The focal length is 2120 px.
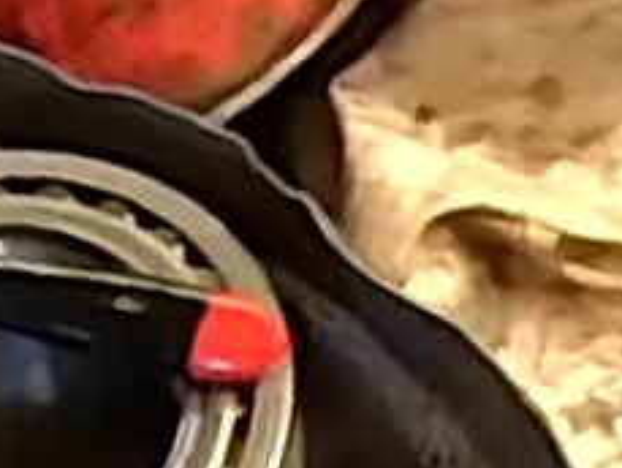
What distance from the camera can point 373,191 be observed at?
0.877 m

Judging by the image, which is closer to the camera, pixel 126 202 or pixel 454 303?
pixel 126 202

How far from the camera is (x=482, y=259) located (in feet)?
2.968

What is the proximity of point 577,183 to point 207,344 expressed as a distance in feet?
1.455

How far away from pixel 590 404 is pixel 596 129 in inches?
4.85

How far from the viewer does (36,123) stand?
0.619 metres

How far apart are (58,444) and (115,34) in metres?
0.196

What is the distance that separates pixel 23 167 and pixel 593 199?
41.3cm

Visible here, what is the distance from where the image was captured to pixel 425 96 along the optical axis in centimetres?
92.6

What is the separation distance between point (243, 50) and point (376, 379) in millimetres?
270

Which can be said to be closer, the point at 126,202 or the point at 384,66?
the point at 126,202

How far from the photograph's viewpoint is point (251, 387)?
538mm

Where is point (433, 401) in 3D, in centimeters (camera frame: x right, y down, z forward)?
(3.4, 4.7, 58.8)

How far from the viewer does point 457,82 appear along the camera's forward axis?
0.917 metres

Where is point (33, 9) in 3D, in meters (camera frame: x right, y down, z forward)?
(-0.096, -0.078, 0.741)

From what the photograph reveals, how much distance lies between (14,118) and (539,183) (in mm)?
371

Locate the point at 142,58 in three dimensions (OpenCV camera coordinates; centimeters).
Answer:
(-6.2, -6.4, 78.6)

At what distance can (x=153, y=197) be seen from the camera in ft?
1.914

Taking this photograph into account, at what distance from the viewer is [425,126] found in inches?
37.02

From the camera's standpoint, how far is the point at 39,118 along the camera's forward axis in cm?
61.7
